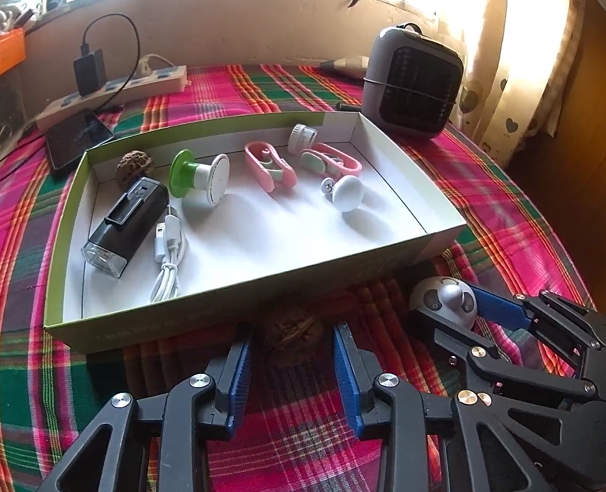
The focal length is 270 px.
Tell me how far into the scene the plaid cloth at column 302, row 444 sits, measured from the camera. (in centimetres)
9.5
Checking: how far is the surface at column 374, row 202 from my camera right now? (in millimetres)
200
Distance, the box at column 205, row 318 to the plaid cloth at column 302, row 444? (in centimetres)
7.3
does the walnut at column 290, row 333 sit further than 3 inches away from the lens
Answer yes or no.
Yes.
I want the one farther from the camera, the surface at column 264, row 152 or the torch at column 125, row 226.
surface at column 264, row 152
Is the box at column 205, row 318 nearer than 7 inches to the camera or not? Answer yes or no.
Yes.
